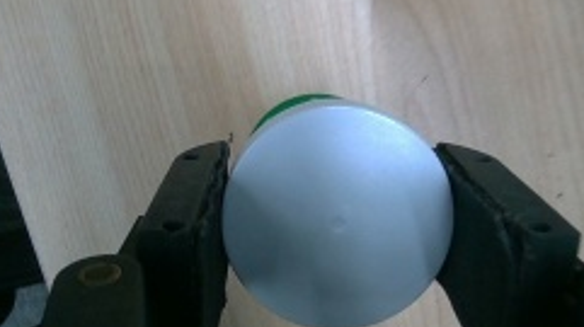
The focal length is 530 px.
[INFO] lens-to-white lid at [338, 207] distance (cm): 8.7
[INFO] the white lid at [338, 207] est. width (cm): 3.9
